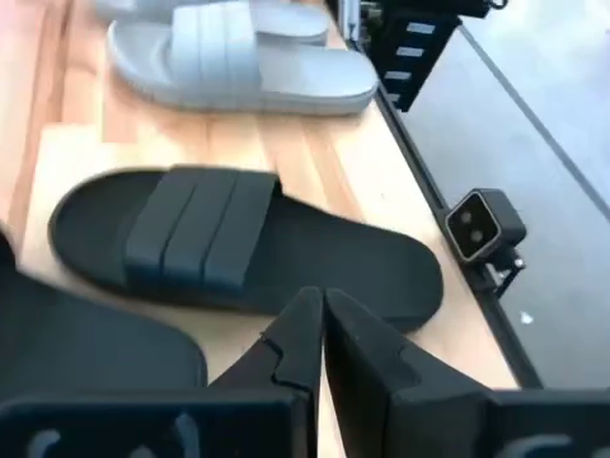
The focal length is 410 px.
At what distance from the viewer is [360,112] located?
1.600 feet

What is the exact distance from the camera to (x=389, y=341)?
2.92 inches

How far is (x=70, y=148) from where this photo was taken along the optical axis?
339mm

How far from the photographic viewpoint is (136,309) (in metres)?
0.26

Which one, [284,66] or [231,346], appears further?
[284,66]

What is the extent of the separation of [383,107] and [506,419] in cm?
48.0

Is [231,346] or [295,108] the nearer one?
[231,346]

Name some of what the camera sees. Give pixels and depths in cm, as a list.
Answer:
- black slide (243,256): 24.2 cm

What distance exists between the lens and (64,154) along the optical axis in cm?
33.3

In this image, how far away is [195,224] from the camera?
0.26m

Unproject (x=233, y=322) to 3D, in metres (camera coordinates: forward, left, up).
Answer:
(0.273, 0.049, -0.063)

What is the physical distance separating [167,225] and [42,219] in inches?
4.48

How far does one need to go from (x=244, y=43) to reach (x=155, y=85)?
92mm

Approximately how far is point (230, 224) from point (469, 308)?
0.21 meters

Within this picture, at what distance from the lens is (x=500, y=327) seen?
339 millimetres

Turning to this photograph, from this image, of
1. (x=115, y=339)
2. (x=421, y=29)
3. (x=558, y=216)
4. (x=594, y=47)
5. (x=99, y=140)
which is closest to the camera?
(x=115, y=339)

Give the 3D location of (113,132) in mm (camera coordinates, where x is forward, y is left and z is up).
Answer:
(365, 174, 87)

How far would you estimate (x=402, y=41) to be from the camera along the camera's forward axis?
739 mm
